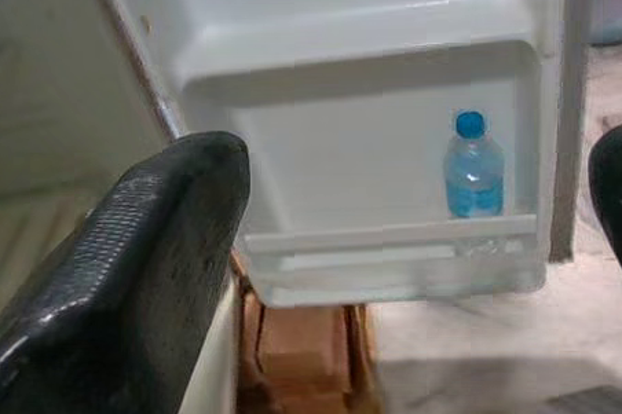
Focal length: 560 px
Q: I'm curious how wide the bottle is.
A: 0.061 m
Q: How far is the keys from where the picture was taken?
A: I can't tell, because I don't see any keys.
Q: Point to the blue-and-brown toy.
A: I can't spot any blue-and-brown toy.
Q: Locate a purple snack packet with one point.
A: This image doesn't seem to have a purple snack packet in it.
